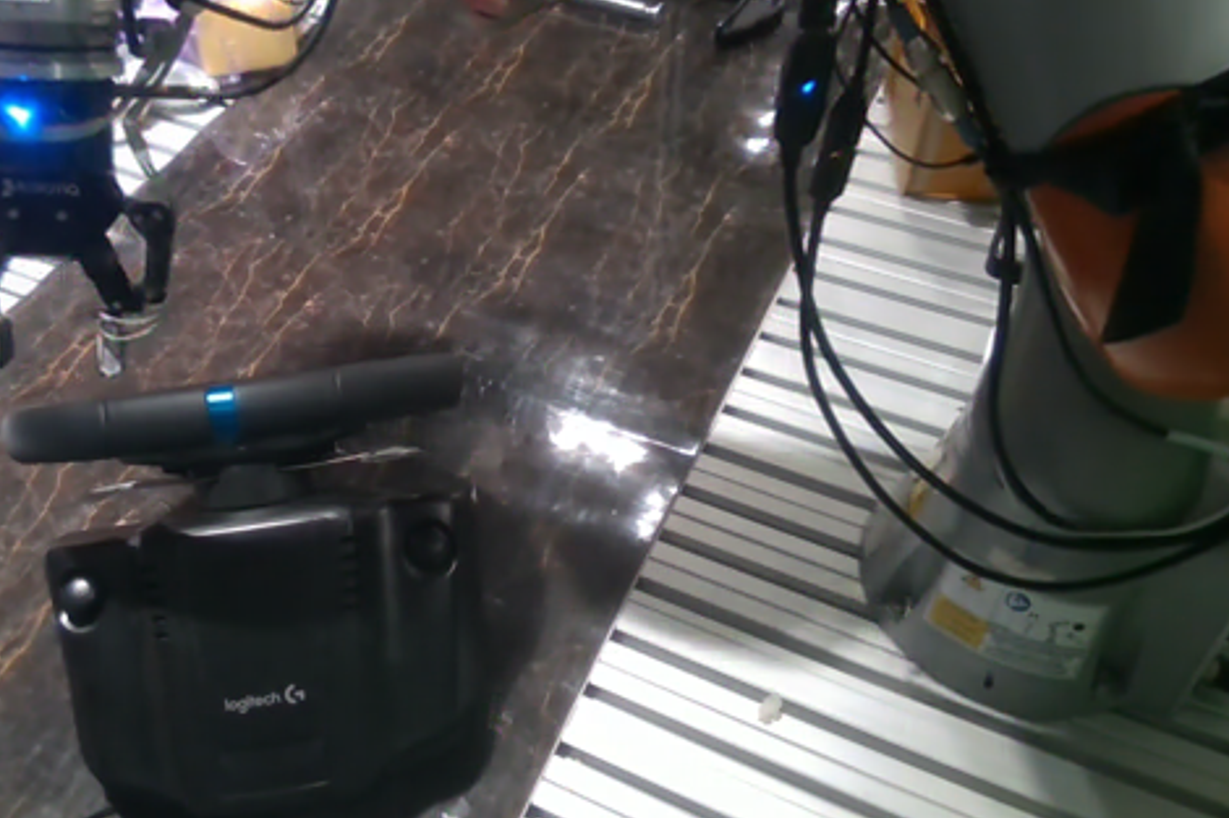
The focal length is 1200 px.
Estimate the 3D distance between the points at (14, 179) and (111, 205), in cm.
5.3
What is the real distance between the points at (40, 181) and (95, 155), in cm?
3.7
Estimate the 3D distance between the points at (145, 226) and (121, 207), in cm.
1.8
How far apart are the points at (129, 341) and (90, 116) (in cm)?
13.4
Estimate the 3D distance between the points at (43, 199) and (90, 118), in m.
0.057
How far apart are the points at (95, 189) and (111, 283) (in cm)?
5.4
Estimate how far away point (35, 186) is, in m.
0.664
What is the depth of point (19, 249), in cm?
67.5
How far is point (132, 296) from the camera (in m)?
0.690
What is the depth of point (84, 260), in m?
0.673
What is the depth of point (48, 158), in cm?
63.6
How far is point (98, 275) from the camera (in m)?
0.677
